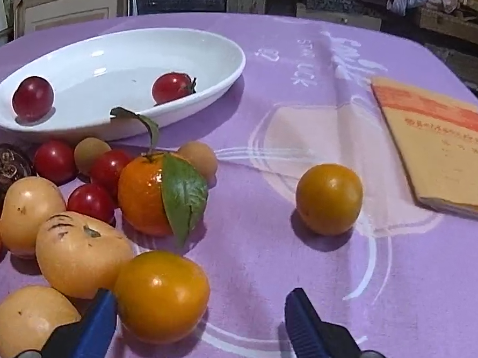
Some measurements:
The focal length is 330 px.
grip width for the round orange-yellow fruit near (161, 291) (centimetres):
4
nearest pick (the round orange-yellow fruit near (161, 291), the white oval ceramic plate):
round orange-yellow fruit
